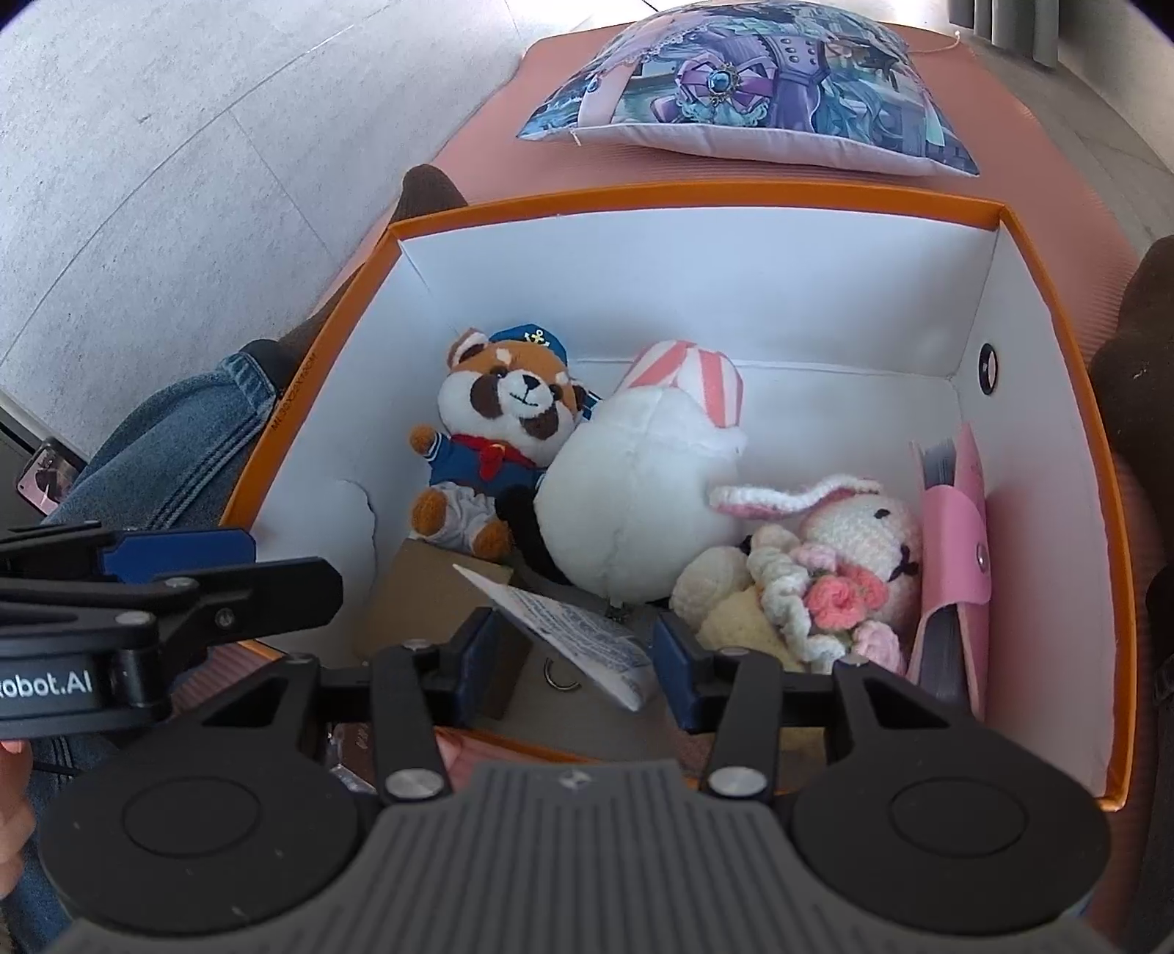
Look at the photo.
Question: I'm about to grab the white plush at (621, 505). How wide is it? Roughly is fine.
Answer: 3 in

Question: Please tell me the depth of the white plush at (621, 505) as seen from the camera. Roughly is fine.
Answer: 8 in

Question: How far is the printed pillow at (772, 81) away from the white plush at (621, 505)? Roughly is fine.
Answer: 13 in

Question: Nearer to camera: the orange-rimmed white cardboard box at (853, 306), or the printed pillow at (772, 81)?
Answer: the orange-rimmed white cardboard box

